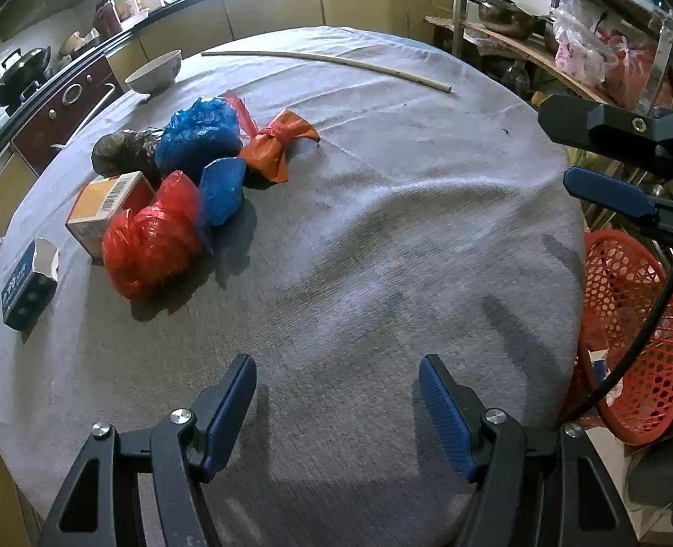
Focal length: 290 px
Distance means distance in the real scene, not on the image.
What's the as-the-crow-flies distance from the spot at pixel (286,494) to the spot at pixel (434,57)? Answer: Approximately 46.0 cm
Which is farther from the spot the photo was taken from, the spot at pixel (308,291) or the spot at pixel (434,57)? Answer: The spot at pixel (434,57)
What's the difference between how far the spot at pixel (314,73) is and how far the spot at pixel (537,344) is from the camera? Answer: Approximately 17.6 cm
What's the range from the camera to the spot at pixel (286,494)? Answer: Approximately 11.0 cm
Depth check: which is nearer the camera, the spot at pixel (170,391) or the spot at pixel (461,117)? Answer: The spot at pixel (170,391)
